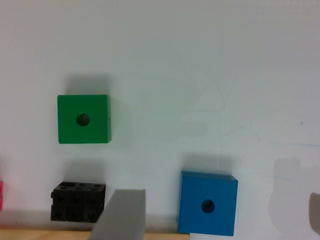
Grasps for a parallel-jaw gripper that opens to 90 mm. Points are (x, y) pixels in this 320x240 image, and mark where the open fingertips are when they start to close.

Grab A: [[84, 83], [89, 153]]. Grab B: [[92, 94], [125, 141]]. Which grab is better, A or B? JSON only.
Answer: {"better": "A", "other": "finger_hits_object"}

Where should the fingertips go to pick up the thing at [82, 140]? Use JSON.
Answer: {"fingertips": [[54, 119], [119, 118]]}

